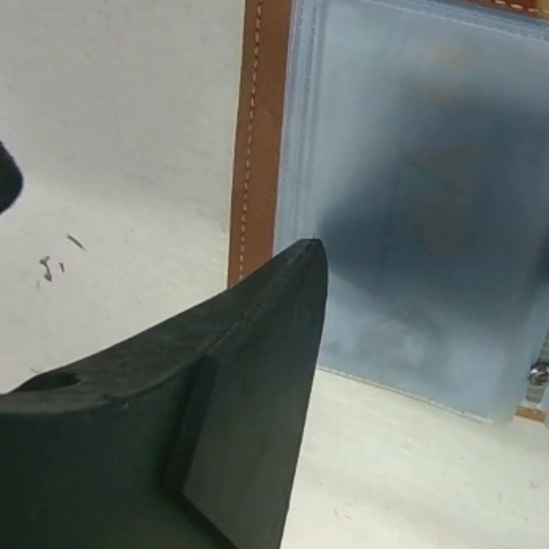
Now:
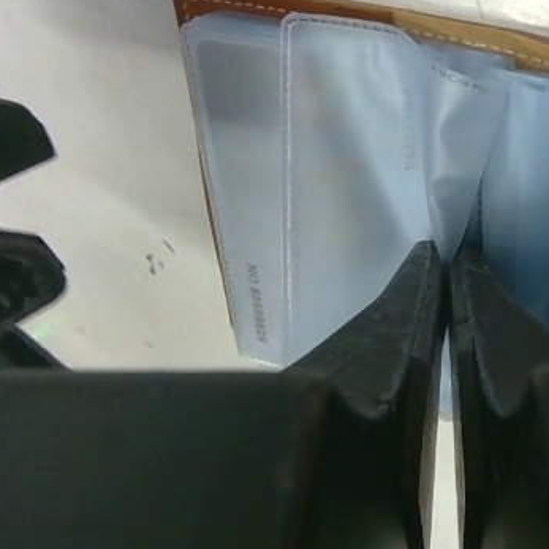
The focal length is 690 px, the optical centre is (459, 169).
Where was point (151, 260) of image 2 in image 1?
[46, 263]
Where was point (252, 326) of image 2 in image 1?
hidden
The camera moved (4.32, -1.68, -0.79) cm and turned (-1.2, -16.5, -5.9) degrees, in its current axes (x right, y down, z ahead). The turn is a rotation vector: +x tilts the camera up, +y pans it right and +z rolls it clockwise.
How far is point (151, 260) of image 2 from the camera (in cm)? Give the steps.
Same point in image 1: (46, 263)
Lens distortion: too large to triangulate
Depth ≈ 22.7 cm
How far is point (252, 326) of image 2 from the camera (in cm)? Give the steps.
Same point in image 1: hidden, so can't triangulate
Depth ≈ 18.9 cm
